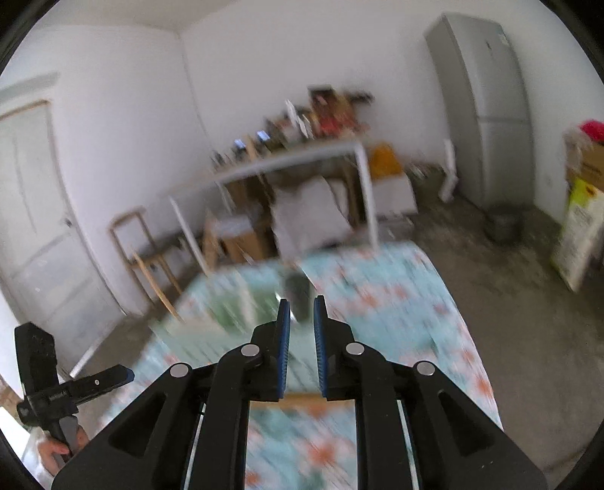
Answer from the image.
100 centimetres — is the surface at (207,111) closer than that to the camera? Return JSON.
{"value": false}
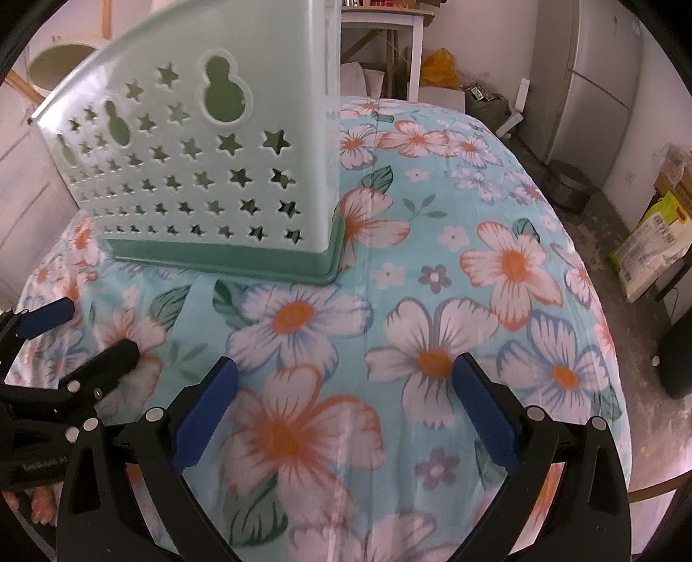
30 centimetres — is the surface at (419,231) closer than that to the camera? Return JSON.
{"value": true}
